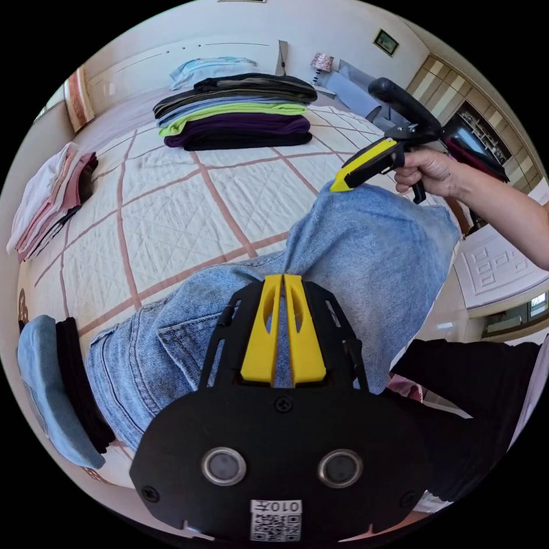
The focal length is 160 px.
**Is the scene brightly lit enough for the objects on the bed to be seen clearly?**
Yes, it is well lit.

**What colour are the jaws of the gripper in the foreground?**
Yellow

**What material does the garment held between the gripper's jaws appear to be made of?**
Denim

**What depth would a depth sensor at the camera report for the surface at column 281, row 206?**
27.7 centimetres

**distance from camera to the quilted bed at pixel column 182, row 192?**
25.1 centimetres

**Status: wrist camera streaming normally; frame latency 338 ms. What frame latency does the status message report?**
338 ms

